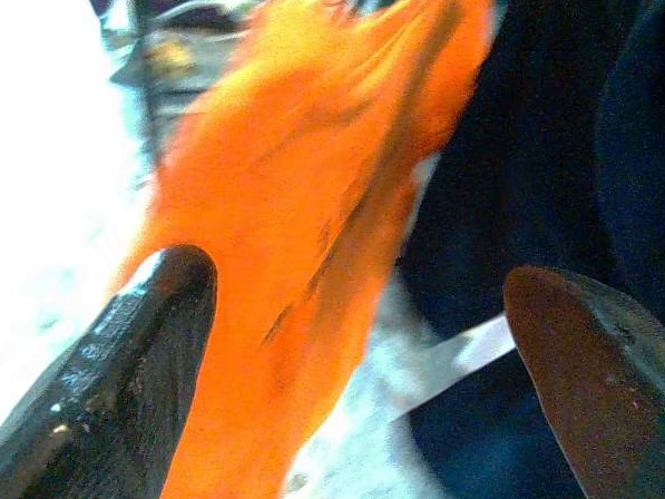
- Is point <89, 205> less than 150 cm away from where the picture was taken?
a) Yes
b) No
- a
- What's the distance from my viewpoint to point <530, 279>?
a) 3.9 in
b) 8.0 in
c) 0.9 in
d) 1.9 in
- a
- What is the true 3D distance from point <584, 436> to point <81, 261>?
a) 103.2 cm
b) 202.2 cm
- a
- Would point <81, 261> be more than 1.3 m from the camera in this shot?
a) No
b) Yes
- a
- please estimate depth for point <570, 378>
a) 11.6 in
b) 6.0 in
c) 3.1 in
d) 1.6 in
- c
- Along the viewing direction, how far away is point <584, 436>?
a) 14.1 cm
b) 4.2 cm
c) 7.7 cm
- c
